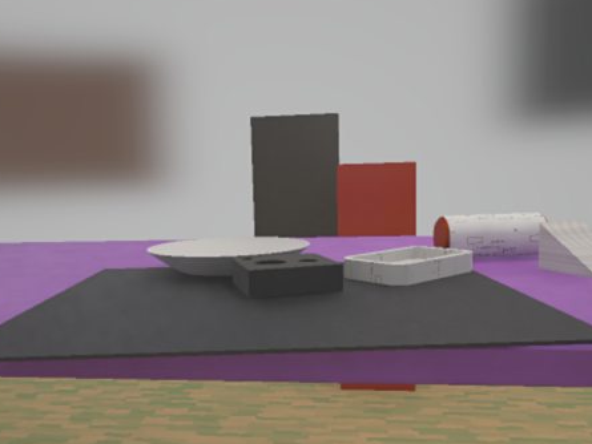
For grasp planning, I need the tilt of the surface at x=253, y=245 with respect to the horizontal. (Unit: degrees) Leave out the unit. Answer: 38
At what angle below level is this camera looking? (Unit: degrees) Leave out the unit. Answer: 4
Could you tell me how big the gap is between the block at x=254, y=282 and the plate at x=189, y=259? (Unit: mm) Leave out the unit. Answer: 5
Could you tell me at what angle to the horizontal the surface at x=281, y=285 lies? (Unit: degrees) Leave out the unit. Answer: 90
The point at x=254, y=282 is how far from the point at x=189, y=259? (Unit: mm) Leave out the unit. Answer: 124
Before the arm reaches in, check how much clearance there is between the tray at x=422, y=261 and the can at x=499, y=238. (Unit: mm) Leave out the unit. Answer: 38
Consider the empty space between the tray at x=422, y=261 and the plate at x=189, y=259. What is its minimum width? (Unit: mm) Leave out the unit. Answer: 58
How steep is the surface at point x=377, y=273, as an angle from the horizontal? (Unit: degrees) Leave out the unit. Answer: 90
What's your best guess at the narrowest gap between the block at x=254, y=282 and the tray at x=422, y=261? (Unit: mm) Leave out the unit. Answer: 27
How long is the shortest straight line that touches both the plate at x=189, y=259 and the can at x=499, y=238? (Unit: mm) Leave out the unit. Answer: 166
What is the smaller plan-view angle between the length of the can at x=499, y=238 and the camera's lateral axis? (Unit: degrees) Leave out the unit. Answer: 6
